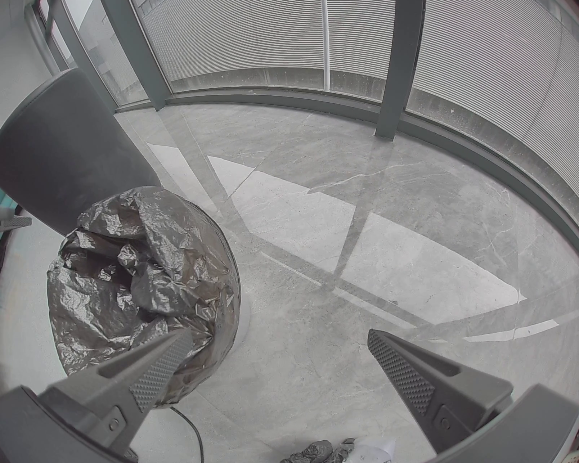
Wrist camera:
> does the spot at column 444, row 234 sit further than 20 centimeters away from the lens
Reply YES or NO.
YES
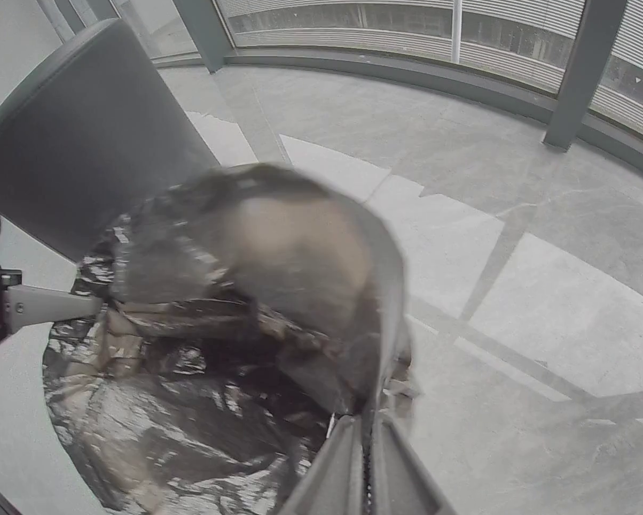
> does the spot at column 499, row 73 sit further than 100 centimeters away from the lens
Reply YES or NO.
NO
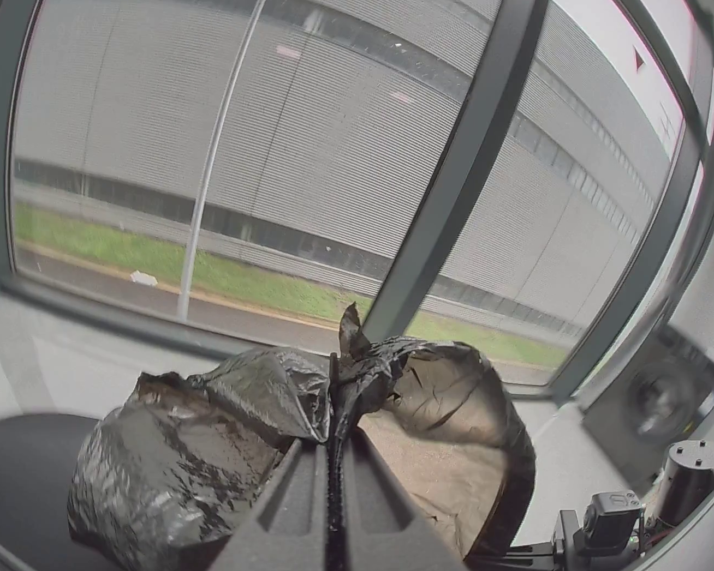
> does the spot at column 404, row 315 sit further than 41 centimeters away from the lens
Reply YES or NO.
YES
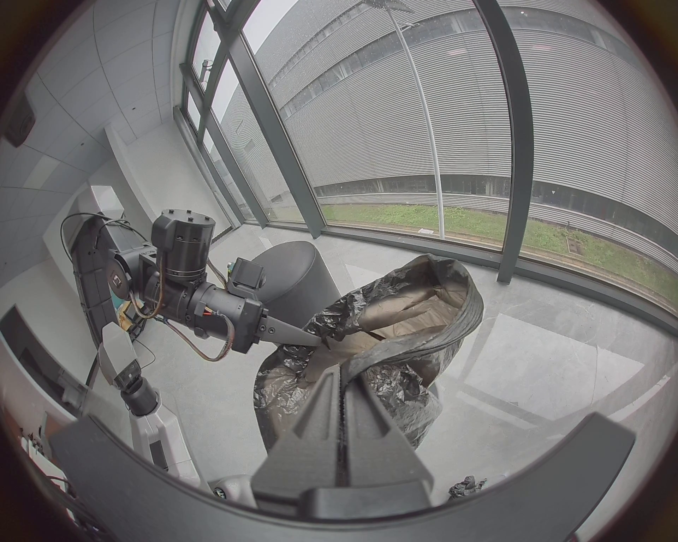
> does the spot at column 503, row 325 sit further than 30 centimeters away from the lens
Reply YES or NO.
YES
